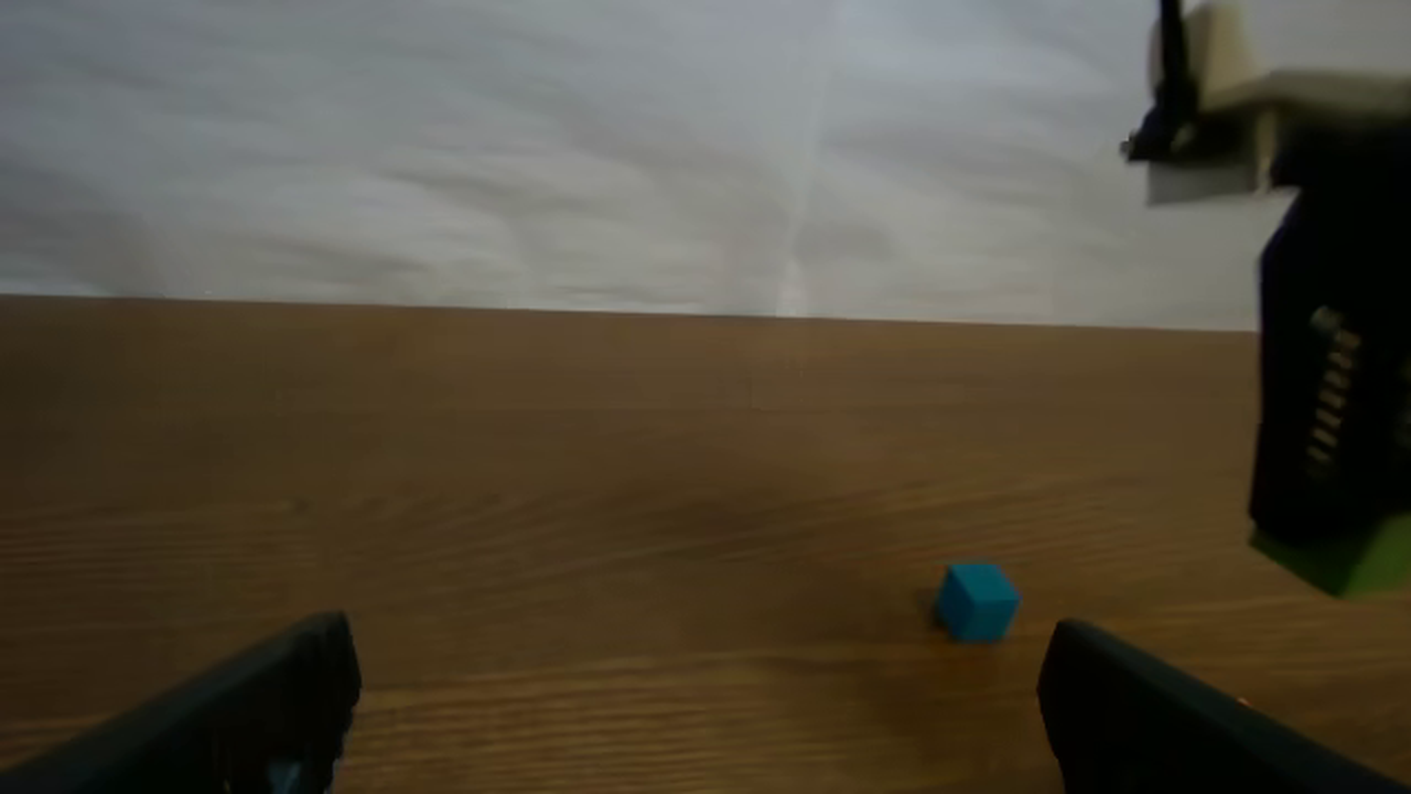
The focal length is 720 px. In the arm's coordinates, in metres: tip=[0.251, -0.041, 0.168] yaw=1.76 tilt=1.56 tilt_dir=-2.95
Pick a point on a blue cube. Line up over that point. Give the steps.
Blue cube: pixel (977, 603)
Spot straight below the gripper: below the image
Error right in the image ≈ 0.144 m
Error up in the image ≈ 0.194 m
Image right, in the arm's axes = (cos(yaw), sin(yaw)) = (cos(1.76), sin(1.76)) = (-0.188, 0.982)
Image up, in the arm's axes = (-sin(yaw), cos(yaw)) = (-0.982, -0.188)
Move = error right × image right + error up × image up = 0.144 × (-0.188, 0.982) + 0.194 × (-0.982, -0.188) = (-0.218, 0.105) m
New position = tip + move = (0.251, -0.041) + (-0.218, 0.105) = (0.033, 0.064) m
Length of the move = √((-0.218)² + 0.105²) = 0.242 m
Lined up before moving (within 0.02 m)? 0.242 ≥ 0.02, so no
